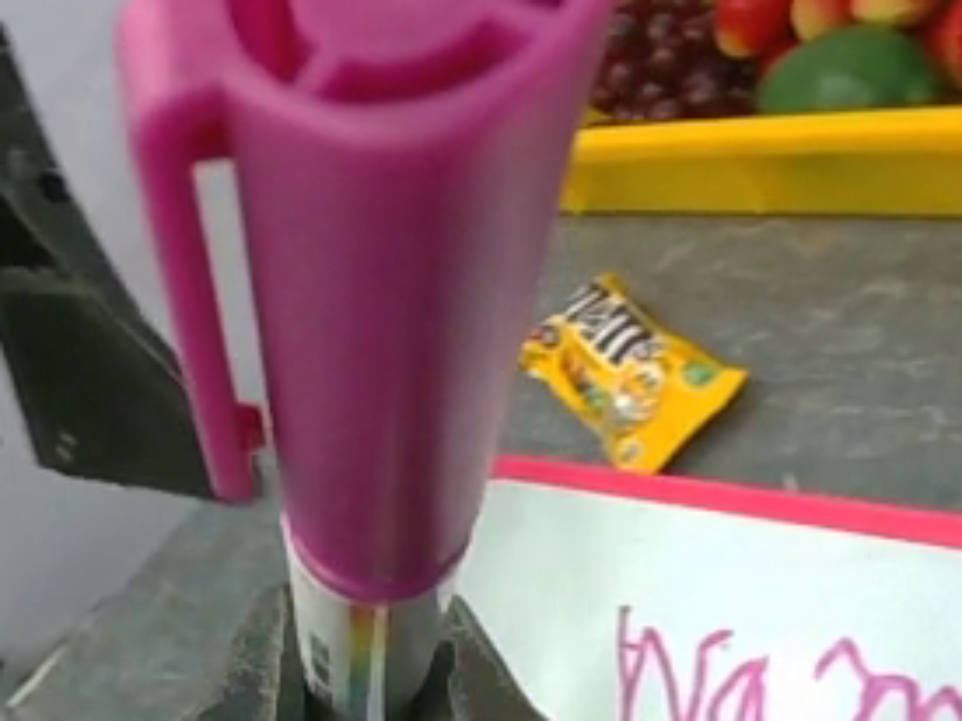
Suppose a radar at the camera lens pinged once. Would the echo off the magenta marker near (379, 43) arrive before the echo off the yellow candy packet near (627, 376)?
yes
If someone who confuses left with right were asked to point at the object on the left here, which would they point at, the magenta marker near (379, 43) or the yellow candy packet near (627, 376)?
the yellow candy packet
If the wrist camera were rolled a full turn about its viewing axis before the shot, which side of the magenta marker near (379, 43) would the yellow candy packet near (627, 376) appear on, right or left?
right
